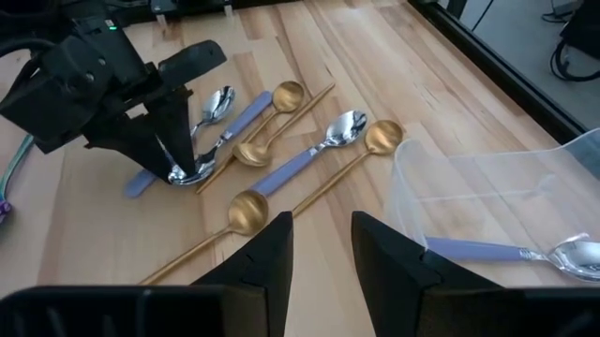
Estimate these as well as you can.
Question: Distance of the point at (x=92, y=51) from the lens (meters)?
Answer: Around 0.202 meters.

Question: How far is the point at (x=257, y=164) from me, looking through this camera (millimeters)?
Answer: Around 300 millimeters.

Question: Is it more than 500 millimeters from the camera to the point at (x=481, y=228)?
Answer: No.

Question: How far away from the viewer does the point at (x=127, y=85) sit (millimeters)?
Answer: Around 230 millimeters.

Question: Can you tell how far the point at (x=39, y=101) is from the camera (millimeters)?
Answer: Around 183 millimeters.

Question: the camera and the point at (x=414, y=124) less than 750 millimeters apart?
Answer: Yes.

